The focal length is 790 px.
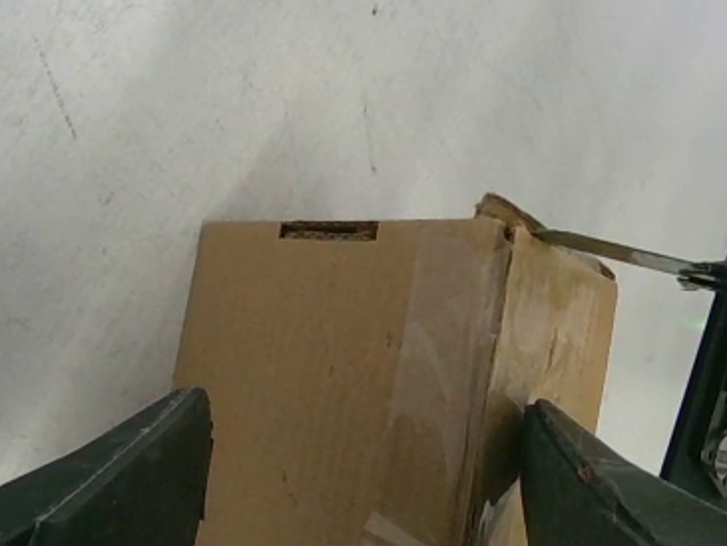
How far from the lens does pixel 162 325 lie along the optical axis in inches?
7.81

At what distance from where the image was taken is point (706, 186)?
18.08 inches

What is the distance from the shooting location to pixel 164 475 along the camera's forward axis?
0.122 metres

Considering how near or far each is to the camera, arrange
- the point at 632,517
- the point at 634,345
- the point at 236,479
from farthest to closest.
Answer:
the point at 634,345 > the point at 236,479 > the point at 632,517

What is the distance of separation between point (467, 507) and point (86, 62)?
0.425 ft

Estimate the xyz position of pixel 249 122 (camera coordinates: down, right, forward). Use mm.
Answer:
(-40, -31, 216)

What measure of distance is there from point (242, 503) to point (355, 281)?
5.4 cm

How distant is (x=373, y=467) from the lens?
14.2cm

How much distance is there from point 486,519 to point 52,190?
0.386 feet

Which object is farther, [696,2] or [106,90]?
[696,2]

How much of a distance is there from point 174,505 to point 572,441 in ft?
0.211

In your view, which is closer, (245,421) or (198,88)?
(245,421)

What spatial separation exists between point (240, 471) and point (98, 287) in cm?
5.6

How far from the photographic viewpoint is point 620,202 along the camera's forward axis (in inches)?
14.92

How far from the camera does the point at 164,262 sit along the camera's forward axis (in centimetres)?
19.8

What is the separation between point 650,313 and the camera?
413 mm

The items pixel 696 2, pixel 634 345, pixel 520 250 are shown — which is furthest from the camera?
pixel 696 2

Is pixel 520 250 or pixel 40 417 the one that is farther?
pixel 40 417

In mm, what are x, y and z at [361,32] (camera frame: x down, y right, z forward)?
(-73, 0, 246)

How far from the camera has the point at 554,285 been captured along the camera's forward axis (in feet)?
0.490

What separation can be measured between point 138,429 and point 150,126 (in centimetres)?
9.6

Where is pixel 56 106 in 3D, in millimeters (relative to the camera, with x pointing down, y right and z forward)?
(-37, -68, 177)

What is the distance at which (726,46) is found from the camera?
0.468m
